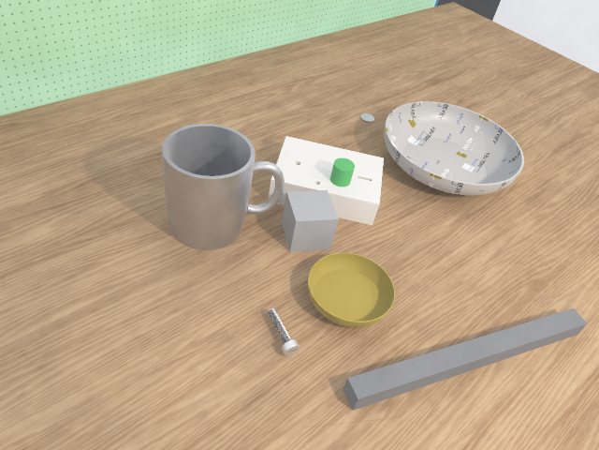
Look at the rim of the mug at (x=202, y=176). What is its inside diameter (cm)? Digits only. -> 7.9
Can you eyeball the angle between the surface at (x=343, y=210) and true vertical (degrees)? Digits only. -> 0
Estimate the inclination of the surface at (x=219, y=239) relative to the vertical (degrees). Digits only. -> 6
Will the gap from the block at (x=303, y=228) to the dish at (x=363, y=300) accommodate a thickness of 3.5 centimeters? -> Nope
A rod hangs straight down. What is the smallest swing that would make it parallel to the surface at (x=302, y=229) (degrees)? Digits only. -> 0
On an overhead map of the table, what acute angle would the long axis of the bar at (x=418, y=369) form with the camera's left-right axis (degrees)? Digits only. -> 22
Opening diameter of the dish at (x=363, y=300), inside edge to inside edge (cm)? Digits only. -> 8.4
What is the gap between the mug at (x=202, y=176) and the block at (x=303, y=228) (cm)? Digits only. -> 0.6
